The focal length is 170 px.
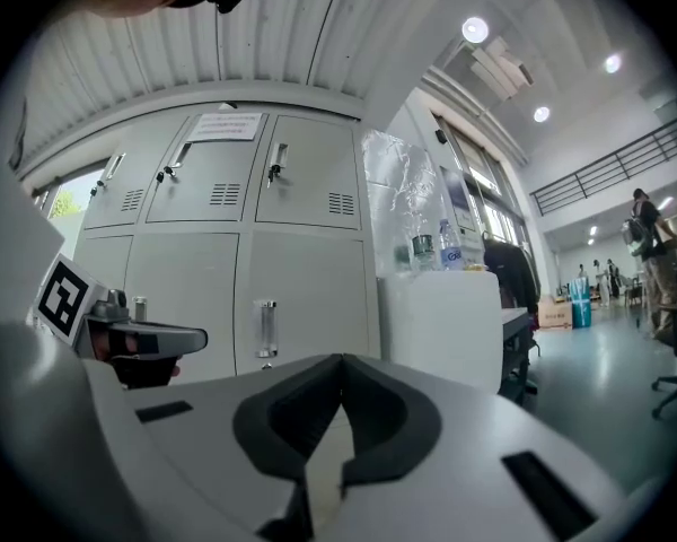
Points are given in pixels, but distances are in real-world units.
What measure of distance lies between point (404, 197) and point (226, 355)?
720mm

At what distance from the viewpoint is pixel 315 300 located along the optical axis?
364 millimetres

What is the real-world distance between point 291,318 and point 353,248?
0.219 meters

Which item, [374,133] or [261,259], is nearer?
[261,259]

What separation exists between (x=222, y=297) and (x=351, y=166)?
1.612ft

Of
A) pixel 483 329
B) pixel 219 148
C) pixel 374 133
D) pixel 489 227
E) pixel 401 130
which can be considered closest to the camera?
pixel 219 148

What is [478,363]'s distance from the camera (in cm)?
42.1

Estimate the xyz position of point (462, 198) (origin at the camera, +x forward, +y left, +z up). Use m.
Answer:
(1.397, -1.226, 0.727)

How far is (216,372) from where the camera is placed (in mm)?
272

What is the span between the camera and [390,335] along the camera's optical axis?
407mm

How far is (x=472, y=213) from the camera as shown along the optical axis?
1405 mm

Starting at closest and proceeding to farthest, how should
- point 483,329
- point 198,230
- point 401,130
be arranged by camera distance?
point 198,230 < point 483,329 < point 401,130

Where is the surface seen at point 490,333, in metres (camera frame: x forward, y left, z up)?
(0.461, -0.534, -0.222)

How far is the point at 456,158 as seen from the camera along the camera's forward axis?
7.200 feet

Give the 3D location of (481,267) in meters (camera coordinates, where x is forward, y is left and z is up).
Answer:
(0.532, -0.539, 0.015)

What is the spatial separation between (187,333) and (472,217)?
6.672 feet

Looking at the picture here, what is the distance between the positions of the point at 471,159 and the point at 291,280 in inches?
165.34

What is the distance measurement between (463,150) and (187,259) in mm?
4269

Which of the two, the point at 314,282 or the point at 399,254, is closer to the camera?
the point at 314,282

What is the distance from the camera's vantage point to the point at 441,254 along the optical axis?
1.634 ft

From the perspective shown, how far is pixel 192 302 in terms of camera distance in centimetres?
28.5

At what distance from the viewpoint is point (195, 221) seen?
0.315 m
